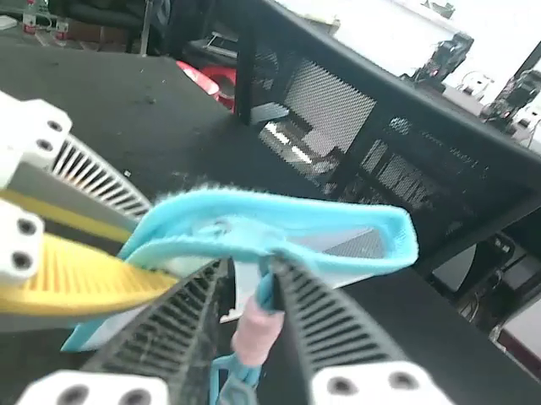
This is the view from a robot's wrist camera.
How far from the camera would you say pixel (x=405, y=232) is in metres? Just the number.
0.192
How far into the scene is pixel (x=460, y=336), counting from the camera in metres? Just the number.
0.424
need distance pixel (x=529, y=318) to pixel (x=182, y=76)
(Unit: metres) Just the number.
1.366
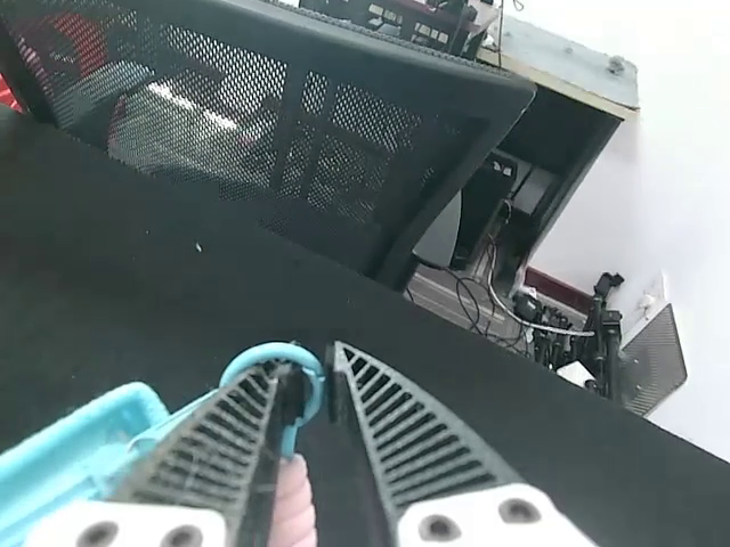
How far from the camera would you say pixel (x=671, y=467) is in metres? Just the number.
0.380
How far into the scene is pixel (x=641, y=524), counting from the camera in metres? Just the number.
0.339
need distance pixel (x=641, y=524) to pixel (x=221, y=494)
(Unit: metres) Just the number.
0.356
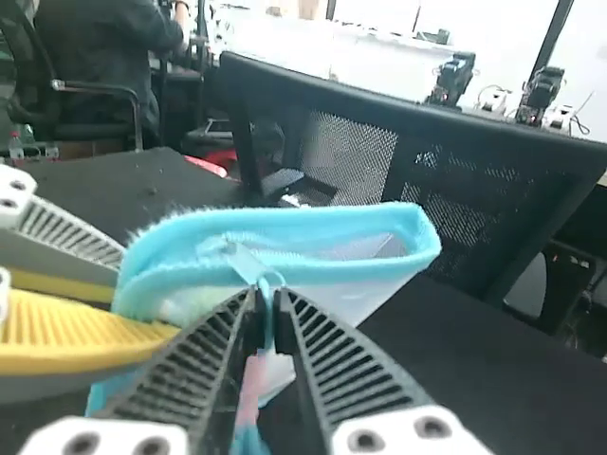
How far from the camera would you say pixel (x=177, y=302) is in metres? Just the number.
0.153
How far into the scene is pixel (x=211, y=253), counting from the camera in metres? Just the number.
0.147
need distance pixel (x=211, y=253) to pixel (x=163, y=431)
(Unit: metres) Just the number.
0.077
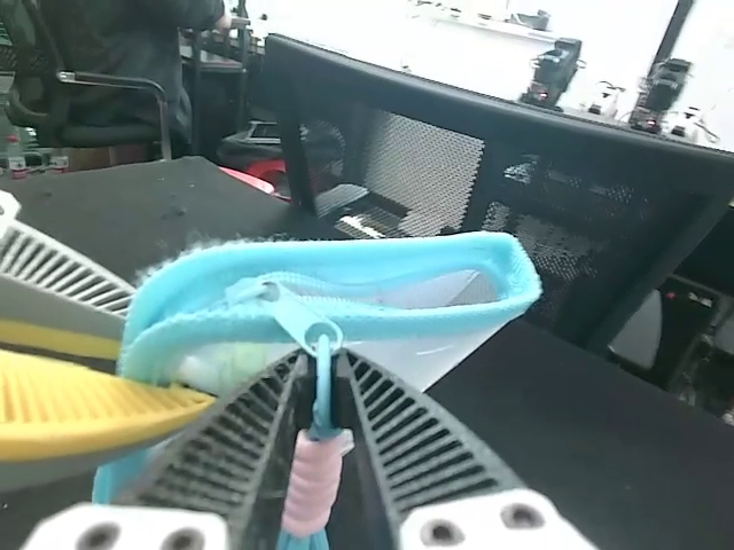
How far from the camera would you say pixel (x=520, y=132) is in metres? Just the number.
0.449
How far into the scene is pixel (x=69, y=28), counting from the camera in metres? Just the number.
1.429
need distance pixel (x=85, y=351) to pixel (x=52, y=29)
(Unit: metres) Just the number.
1.645
